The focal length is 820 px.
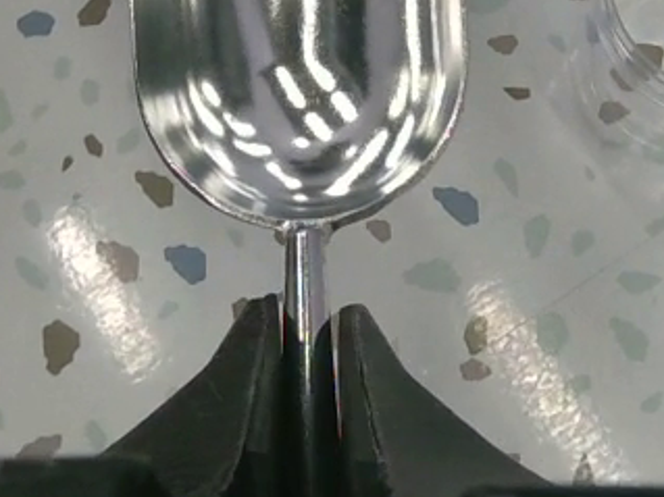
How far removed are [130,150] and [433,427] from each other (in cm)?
25.2

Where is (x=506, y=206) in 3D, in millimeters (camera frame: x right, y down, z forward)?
(64, -15, 302)

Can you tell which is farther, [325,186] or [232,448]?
[325,186]

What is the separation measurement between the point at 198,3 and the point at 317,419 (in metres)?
0.07

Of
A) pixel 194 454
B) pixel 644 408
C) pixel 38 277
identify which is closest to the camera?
pixel 194 454

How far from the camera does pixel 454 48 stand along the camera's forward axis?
0.14 m

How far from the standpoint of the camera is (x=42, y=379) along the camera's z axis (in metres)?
0.30

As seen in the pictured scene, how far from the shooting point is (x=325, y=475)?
4.58 inches

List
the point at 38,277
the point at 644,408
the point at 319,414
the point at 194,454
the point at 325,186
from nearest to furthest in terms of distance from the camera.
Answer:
the point at 194,454 → the point at 319,414 → the point at 325,186 → the point at 644,408 → the point at 38,277

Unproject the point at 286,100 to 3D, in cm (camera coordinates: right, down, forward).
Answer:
(-0.8, -2.5, 13.7)

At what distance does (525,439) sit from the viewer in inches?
11.24

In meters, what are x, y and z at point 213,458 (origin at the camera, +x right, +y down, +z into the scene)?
(-0.012, 0.020, 0.080)

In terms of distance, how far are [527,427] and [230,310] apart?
0.11m

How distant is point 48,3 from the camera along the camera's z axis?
33.3cm

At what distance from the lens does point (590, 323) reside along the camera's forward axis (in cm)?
29.2

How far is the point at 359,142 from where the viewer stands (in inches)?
5.41

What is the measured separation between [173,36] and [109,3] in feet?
0.69

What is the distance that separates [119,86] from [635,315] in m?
0.21

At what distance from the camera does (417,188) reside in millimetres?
306

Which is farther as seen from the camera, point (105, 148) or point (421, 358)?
point (105, 148)

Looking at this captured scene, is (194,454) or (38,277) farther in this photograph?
(38,277)

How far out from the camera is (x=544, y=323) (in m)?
0.29
